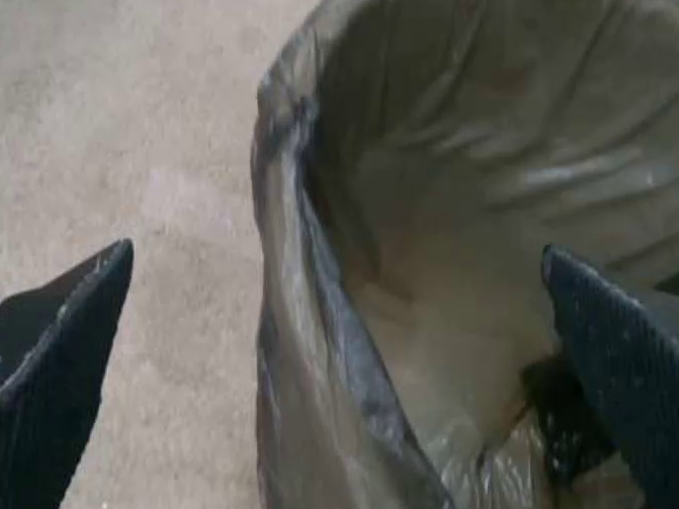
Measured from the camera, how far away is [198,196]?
431 mm

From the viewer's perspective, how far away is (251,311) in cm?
39.4

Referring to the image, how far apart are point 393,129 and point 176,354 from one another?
20.9 cm

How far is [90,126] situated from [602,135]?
39.6 centimetres

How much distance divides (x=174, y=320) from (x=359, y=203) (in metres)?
0.18

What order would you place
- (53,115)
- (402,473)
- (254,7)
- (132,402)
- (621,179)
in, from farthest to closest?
(254,7) → (53,115) → (132,402) → (621,179) → (402,473)

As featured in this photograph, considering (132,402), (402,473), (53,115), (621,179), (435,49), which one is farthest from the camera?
(53,115)

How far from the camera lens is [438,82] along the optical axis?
24.2 cm

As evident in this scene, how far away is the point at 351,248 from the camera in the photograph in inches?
11.10

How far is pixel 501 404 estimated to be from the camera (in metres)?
0.35

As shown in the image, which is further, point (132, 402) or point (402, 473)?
point (132, 402)

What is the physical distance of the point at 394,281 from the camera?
31.4cm

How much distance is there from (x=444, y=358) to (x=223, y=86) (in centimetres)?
30.6

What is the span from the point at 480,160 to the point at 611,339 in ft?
0.59

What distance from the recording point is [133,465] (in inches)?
12.35

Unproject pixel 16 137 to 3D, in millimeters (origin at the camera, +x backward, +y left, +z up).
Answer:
(-402, 280, 77)

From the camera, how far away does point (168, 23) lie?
52.3cm

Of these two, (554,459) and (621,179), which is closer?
(621,179)

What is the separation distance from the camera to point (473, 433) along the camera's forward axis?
355 mm

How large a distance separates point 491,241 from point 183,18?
1.296 feet

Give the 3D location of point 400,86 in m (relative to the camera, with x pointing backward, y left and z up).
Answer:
(-0.232, -0.027, 0.057)

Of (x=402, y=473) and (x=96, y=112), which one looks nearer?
(x=402, y=473)

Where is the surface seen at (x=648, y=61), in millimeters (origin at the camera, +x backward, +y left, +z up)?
(-238, -136, 64)
